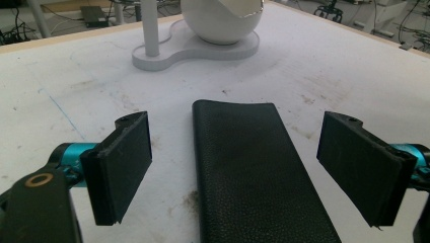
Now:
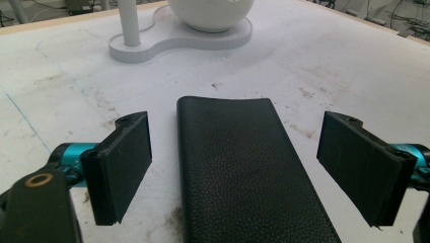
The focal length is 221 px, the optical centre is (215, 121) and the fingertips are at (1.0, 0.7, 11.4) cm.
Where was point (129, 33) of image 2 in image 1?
[150, 44]
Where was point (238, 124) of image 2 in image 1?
[245, 124]
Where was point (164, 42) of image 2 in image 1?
[180, 52]
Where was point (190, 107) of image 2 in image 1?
[203, 109]
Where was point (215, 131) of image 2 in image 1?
[225, 129]
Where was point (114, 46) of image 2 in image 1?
[136, 55]
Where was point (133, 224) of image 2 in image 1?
[157, 202]
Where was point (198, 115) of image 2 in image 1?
[211, 116]
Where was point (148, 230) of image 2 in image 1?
[170, 207]
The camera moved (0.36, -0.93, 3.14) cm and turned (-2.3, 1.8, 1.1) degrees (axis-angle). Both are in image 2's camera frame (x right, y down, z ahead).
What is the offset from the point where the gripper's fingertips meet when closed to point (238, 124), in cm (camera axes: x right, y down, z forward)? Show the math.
Same point in image 1: (245, 124)
Lens distortion: small
With the camera's turn undone = (245, 124) rotated by (2.3, -1.8, -1.1) degrees = (238, 115)
Disparity in y = 115 - 124 = -9 px, too small to triangulate
Depth by eye ≈ 19.7 cm
Right of the camera = (x - centre x) * depth / focal length = (238 - 215) * 19.7 / 221 = 2.1 cm
Down from the camera = (y - centre y) * depth / focal length = (124 - 121) * 19.7 / 221 = 0.3 cm
From the fingertips = (right, down, depth) - fingertips = (2.1, 0.3, 19.7) - (1.0, 0.7, 11.4) = (1.1, -0.4, 8.3) cm
Would closing now pinch that exact spot? no
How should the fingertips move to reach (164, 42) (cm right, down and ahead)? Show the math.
Same point in image 1: (180, 52)
Lens distortion: small
With the camera's turn undone = (180, 52) rotated by (2.3, -1.8, -1.1) degrees = (171, 42)
Disparity in x = 171 - 164 = 7 px, too small to triangulate
Depth by eye ≈ 30.8 cm
Right of the camera ≈ -7.1 cm
Down from the camera ≈ -11.2 cm
From the fingertips = (right, down, depth) - fingertips = (-7.1, -11.2, 30.8) - (1.0, 0.7, 11.4) = (-8.1, -11.9, 19.4) cm
Would closing now pinch that exact spot? no
